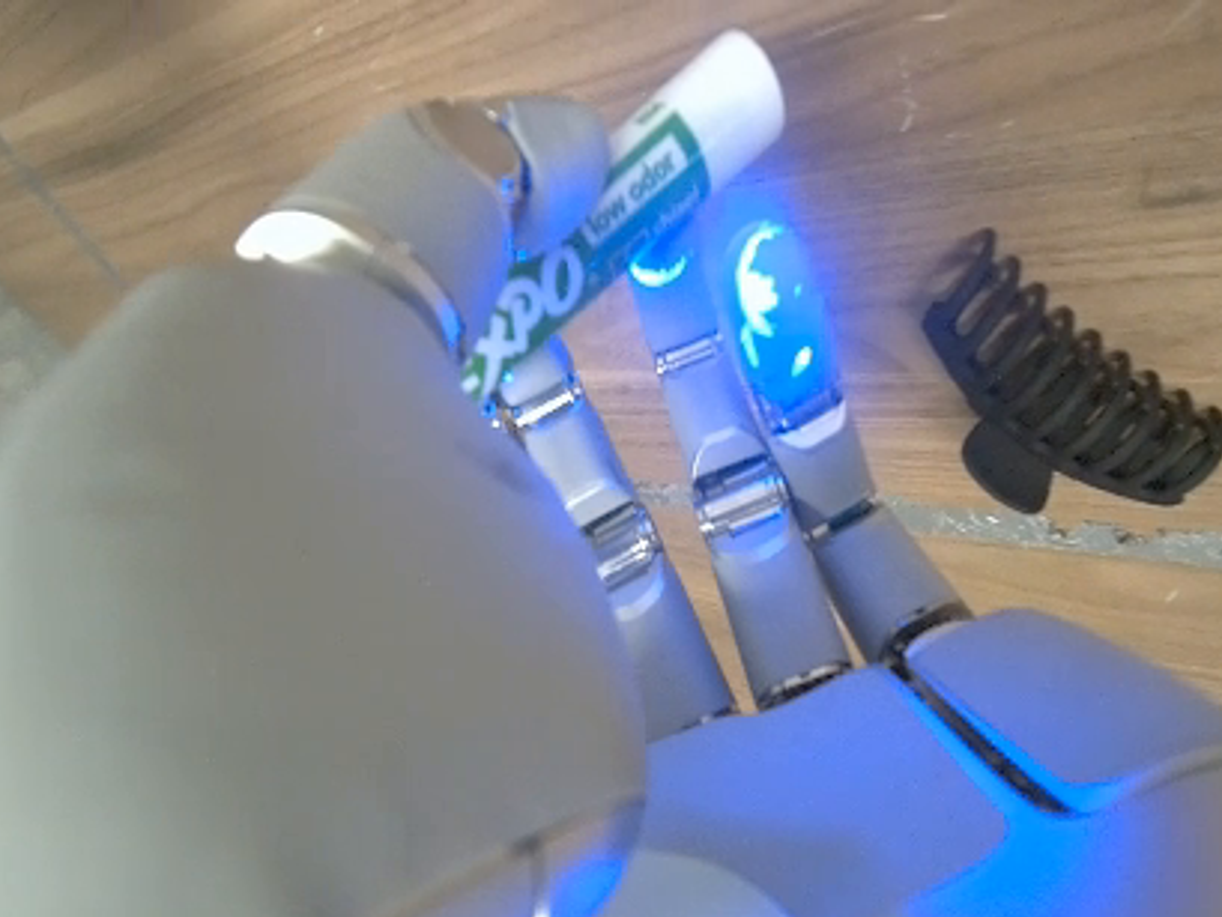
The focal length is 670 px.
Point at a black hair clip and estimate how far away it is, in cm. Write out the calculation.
Pixel: (1083, 419)
Endpoints: (928, 311), (1168, 503)
Span in pixels = √((1168 − 928)² + (503 − 311)²) = 307 px
Real span ≈ 10.5 cm
Depth = focal length × real span / span in pixels = 670 × 10.5 / 307 = 22.9 cm
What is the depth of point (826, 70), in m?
0.213
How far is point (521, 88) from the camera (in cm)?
26.4
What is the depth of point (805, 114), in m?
0.225
